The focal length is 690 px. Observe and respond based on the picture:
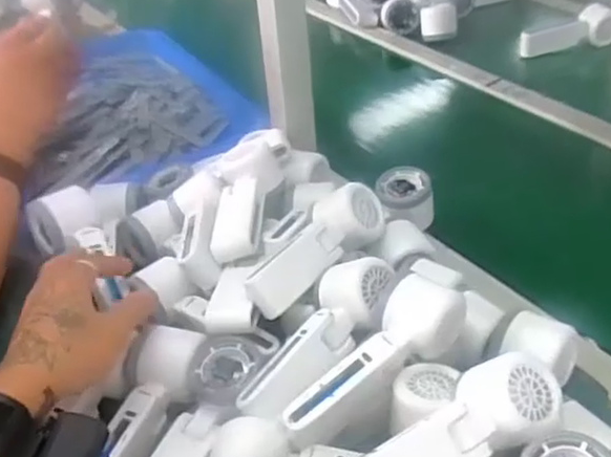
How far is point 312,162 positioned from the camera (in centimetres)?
75.0

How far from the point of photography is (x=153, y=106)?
3.100 feet

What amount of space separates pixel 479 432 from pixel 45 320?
0.297 metres

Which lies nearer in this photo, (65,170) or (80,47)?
(65,170)

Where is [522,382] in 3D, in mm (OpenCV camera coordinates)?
(139, 99, 439)

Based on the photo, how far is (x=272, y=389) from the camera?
0.504 metres

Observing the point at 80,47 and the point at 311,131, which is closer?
the point at 311,131

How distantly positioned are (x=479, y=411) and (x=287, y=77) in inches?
18.40

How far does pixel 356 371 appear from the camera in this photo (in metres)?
0.491

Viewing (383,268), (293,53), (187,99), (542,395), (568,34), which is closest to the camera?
(542,395)

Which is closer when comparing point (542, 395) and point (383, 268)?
point (542, 395)

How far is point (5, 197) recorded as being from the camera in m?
0.673

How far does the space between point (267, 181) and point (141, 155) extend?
9.36 inches

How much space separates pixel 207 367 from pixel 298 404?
0.090 meters

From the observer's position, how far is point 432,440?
0.413 metres

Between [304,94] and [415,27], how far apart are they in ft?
1.343

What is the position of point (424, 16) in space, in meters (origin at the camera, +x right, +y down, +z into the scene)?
(0.193, -0.345, 1.125)

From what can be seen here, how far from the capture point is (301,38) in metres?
0.761

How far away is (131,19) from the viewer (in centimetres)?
179.8

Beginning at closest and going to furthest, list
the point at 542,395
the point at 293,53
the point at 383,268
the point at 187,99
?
the point at 542,395 < the point at 383,268 < the point at 293,53 < the point at 187,99

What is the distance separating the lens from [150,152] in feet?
2.820

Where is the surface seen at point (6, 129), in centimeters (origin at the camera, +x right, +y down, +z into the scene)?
(-30.2, -10.0, 70.6)

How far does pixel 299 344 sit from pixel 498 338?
15.6 cm
